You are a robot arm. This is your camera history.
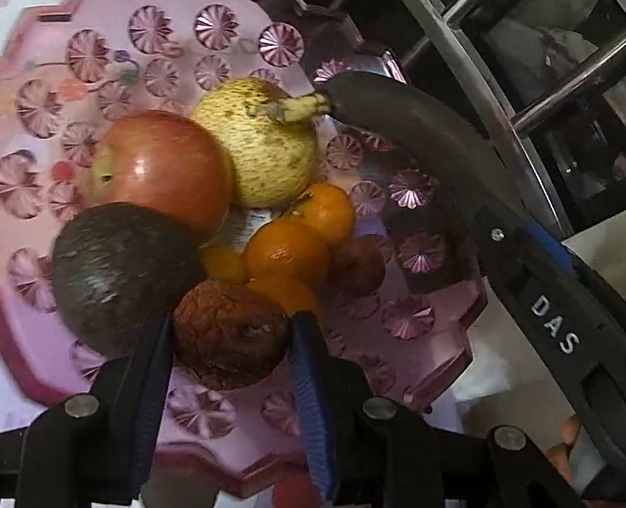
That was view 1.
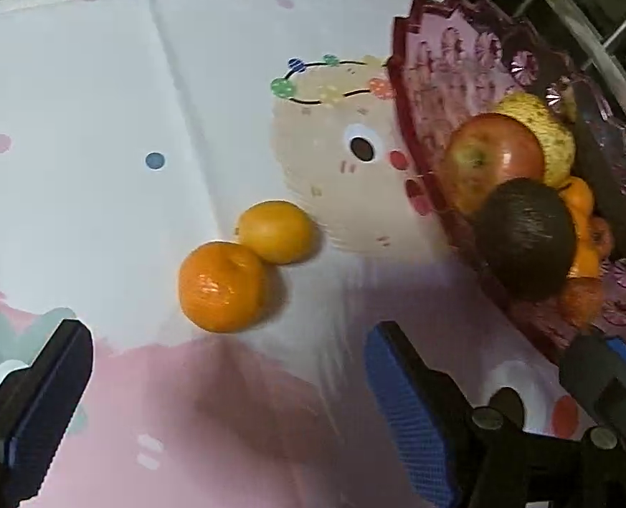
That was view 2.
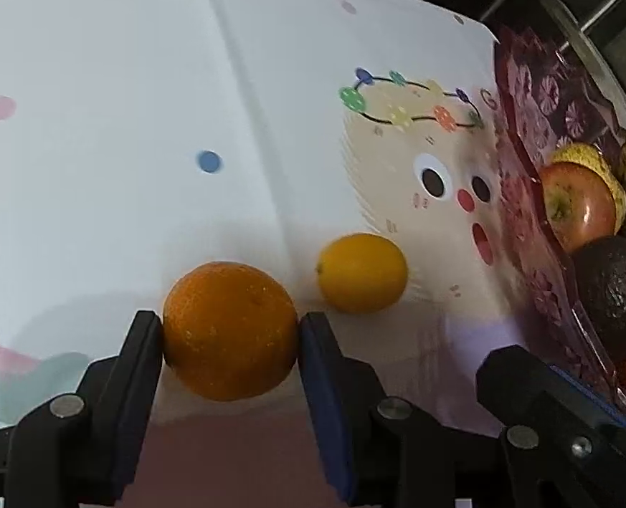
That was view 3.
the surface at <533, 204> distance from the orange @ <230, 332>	12.7 cm
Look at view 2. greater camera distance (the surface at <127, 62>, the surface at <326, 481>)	The surface at <127, 62>
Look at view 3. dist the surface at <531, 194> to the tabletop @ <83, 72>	19.2 cm
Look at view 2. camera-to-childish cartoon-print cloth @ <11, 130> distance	19.6 cm
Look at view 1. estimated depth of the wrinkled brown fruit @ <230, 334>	10.7 cm
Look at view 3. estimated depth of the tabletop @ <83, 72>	15.8 cm
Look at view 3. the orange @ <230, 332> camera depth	10.9 cm
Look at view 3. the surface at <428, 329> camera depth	20.1 cm
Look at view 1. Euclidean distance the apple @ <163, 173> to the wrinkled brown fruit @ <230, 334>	8.9 cm
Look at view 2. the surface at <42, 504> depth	14.7 cm
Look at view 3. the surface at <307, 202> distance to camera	19.1 cm
